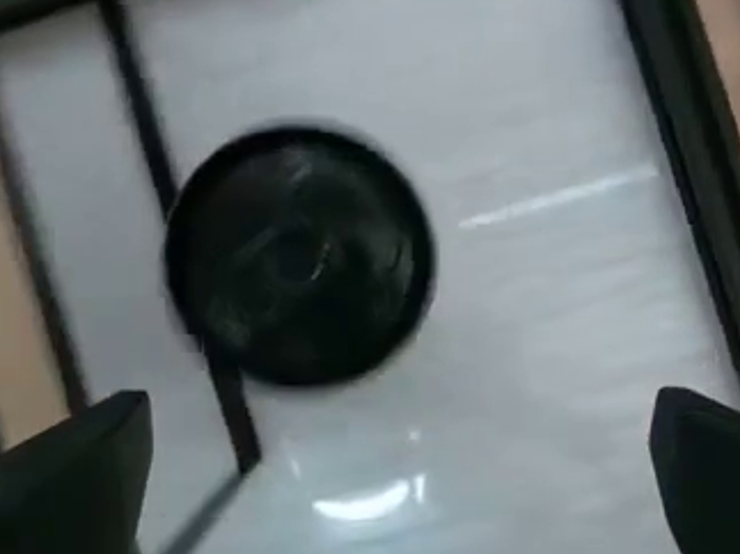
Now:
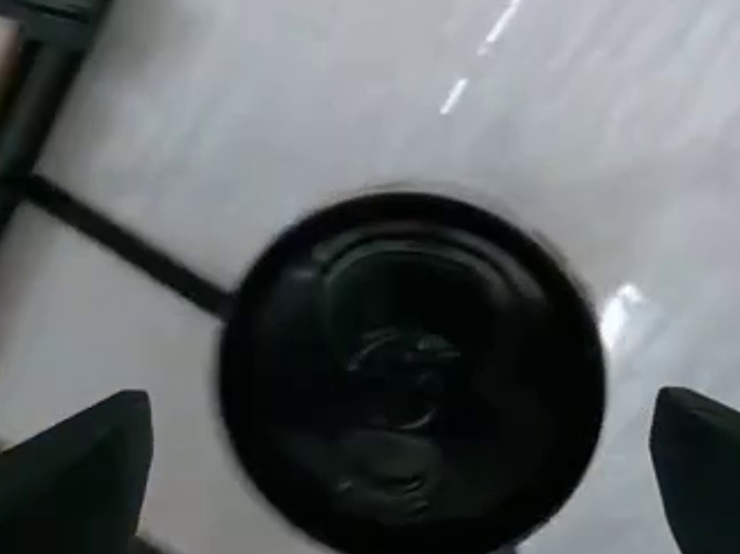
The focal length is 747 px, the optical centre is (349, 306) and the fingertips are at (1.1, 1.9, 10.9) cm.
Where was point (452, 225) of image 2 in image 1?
[402, 214]
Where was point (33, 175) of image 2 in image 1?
out of view
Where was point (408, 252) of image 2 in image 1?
[356, 185]
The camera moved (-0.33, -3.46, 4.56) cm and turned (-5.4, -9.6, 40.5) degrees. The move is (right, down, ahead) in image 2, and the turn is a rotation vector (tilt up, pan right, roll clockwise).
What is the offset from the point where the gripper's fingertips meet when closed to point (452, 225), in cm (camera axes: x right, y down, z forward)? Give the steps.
In image 1: (402, 214)
Lens distortion: small
Corrected for the turn = (402, 214) rotated by (5.4, 9.6, -40.5) degrees = (422, 89)
Shift in y = 89 - 225 = -136 px
Pixels from centre = 89 - 306 = -217 px
Depth = (focal length * move down - pixels from centre * move ahead) / shift = (747 * (-3.46) - (-217) * 4.56) / (-136) = (-2584.62 - (-989.52)) / (-136) = -1595.1 / (-136) = 11.7 cm
Right of the camera = (x - centre x) * depth / focal length = (452 - 349) * 11.7 / 747 = 1.6 cm
Down from the camera = (y - centre y) * depth / focal length = (225 - 306) * 11.7 / 747 = -1.3 cm
From the fingertips = (right, down, depth) - fingertips = (1.6, -1.3, 11.7) - (1.1, 1.9, 10.9) = (0.5, -3.2, 0.8) cm
Between the fingers? no
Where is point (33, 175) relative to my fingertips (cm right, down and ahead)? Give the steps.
In image 1: out of view, so can't triangulate
Depth: about 29.9 cm
Right of the camera = (x - centre x) * depth / focal length = (33 - 349) * 29.9 / 747 = -12.6 cm
Down from the camera = (y - centre y) * depth / focal length = (175 - 306) * 29.9 / 747 = -5.2 cm
From the fingertips = (right, down, depth) - fingertips = (-12.6, -5.2, 29.9) - (1.1, 1.9, 10.9) = (-13.7, -7.1, 19.0) cm
Between the fingers? no
